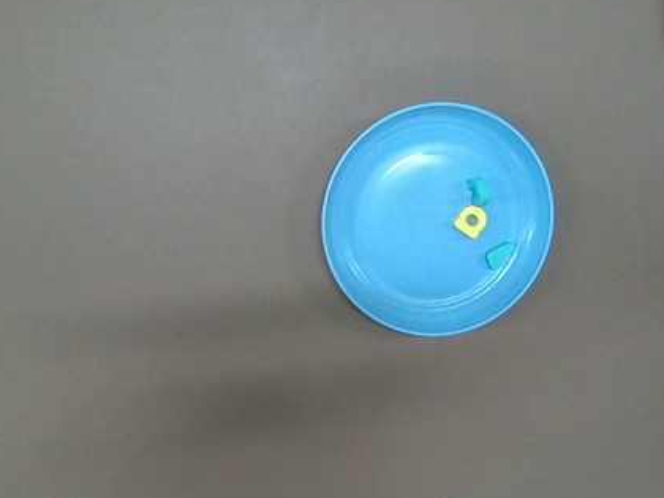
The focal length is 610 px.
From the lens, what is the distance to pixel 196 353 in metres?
0.545

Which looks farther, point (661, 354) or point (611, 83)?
point (661, 354)

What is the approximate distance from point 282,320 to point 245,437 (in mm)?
117

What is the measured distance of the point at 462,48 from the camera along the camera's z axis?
53.0 centimetres

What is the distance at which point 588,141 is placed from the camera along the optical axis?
549mm

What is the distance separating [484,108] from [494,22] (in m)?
0.069

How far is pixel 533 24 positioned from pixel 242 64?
24.6 cm

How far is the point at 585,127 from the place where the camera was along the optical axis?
21.54 inches

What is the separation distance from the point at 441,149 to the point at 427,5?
0.118 meters

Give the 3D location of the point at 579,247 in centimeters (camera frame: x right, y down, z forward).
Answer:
(22.1, -0.1, 56.0)

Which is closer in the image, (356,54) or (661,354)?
(356,54)

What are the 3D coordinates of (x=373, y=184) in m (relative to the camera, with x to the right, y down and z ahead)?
(0.035, -0.055, 0.532)

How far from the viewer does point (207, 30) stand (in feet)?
1.681

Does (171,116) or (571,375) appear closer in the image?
(171,116)

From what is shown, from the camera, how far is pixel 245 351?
549 mm

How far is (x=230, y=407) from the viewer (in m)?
0.554

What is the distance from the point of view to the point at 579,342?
0.571 m

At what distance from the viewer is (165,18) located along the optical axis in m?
0.508

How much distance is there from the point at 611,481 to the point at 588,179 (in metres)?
0.293

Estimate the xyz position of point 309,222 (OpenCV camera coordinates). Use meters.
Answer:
(-0.021, -0.023, 0.539)

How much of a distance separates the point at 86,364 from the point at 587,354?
0.461 meters
